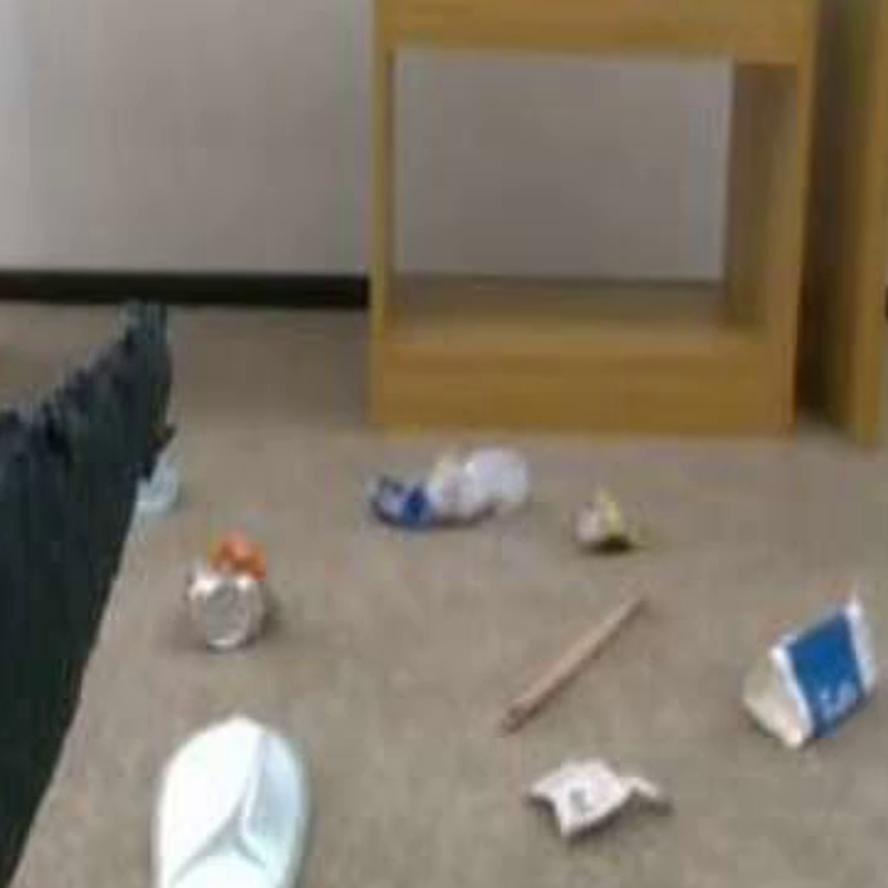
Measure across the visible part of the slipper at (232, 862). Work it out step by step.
True size ≈ 9.4 cm
Edge pixels: (157, 852), (295, 872)
Size in pixels = √((295 − 157)² + (872 − 852)²) = 139 px
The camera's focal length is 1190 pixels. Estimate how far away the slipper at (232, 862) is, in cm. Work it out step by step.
Depth = focal length × true size / size in pixels = 1190 × 9.4 / 139 = 80.5 cm
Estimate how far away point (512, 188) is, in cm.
214.5
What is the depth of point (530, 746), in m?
0.972
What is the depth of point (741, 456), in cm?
157.7
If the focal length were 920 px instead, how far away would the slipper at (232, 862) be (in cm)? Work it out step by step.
Depth = focal length × true size / size in pixels = 920 × 9.4 / 139 = 62.2 cm
